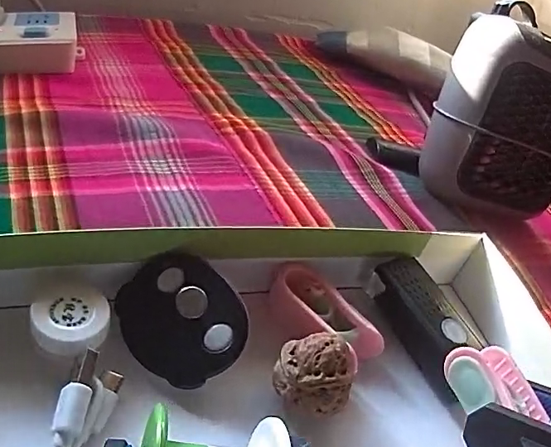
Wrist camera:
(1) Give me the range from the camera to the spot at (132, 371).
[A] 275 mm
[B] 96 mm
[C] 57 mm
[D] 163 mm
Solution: D
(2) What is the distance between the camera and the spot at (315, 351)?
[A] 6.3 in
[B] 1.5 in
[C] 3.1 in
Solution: A
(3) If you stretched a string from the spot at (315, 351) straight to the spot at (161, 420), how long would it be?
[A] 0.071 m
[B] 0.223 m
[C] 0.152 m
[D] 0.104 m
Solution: A
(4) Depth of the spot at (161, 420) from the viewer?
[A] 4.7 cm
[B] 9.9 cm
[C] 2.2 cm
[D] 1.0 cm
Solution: B
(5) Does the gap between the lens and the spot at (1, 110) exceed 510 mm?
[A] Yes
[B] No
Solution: B
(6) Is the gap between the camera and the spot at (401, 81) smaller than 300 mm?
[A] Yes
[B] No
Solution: B
